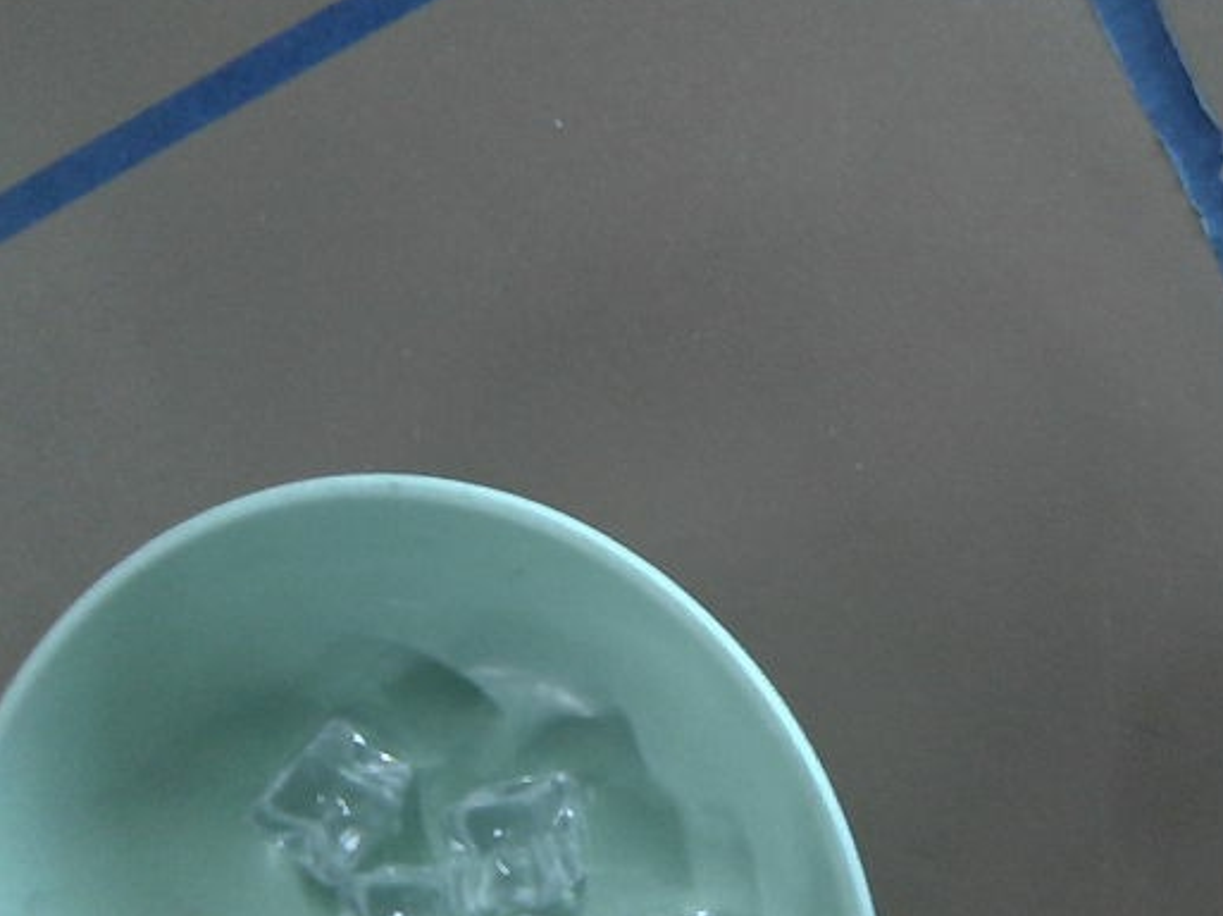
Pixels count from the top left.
To bring the ice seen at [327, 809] over to the bowl seen at [451, 614], does the robot need to move it down or up in the image? Answer in JSON. Answer: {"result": "up"}
Is the ice too wide to be grasped by fingers that can open only to 11 mm? Answer in JSON. Answer: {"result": true}
Must the ice go left or right to be in the horizontal centre of the picture? Answer in JSON. Answer: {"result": "right"}
